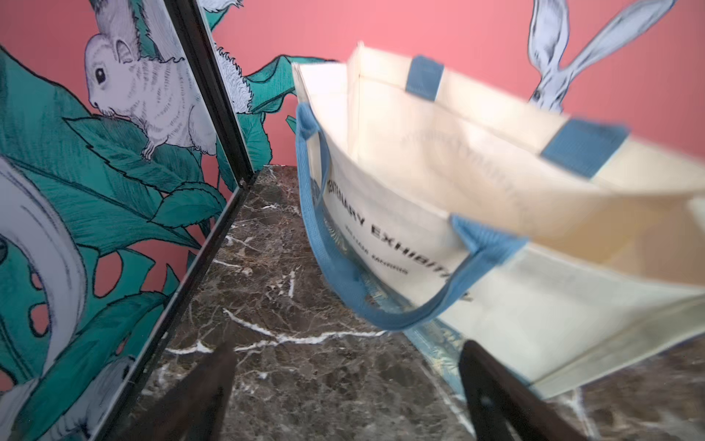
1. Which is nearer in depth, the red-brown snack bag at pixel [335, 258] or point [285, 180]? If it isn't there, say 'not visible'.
not visible
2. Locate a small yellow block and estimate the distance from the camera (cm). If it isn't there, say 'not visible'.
not visible
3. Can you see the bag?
Yes
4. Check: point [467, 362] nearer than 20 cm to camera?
Yes
